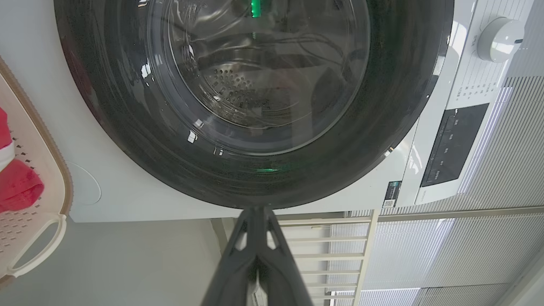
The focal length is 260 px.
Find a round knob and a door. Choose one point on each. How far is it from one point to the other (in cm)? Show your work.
Round knob: pixel (499, 39), depth ~ 30.2 cm
Door: pixel (108, 105), depth ~ 36.7 cm
Difference across the image ~ 51.4 cm
Depth difference = 36.7 - 30.2 = 6.5 cm
Straight-line distance = sqrt(difference across the image**2 + depth difference**2) = sqrt(51.4**2 + 6.5**2) = 51.8 cm
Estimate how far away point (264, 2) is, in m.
0.321
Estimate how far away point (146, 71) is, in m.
0.366
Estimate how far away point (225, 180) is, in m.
0.446
